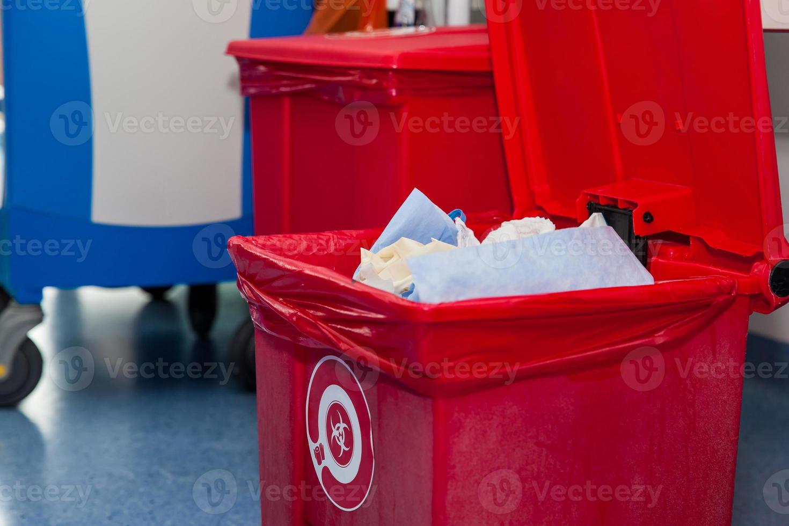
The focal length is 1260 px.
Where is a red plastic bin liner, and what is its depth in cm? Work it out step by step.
Location: (458, 329)
Endpoints: (245, 297), (714, 317)
Apparent size = √((714 − 245)² + (317 − 297)²) = 469 px
True size ≈ 51.5 cm
Distance = focal length × true size / apparent size = 1260 × 51.5 / 469 = 138.4 cm
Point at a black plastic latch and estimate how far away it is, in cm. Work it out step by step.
Location: (622, 227)
Endpoints: (592, 201), (646, 260)
Apparent size = √((646 − 592)² + (260 − 201)²) = 80 px
True size ≈ 10.1 cm
Distance = focal length × true size / apparent size = 1260 × 10.1 / 80 = 159.1 cm
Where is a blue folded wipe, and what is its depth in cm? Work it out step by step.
Location: (528, 267)
Endpoints: (414, 278), (634, 257)
Apparent size = √((634 − 414)² + (278 − 257)²) = 221 px
True size ≈ 24.9 cm
Distance = focal length × true size / apparent size = 1260 × 24.9 / 221 = 142.0 cm
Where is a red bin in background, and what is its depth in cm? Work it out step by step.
Location: (370, 125)
Endpoints: (251, 134), (514, 123)
Apparent size = √((514 − 251)² + (134 − 123)²) = 263 px
True size ≈ 39.5 cm
Distance = focal length × true size / apparent size = 1260 × 39.5 / 263 = 189.2 cm
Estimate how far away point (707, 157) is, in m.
1.540
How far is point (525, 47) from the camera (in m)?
1.802
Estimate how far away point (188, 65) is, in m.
2.228
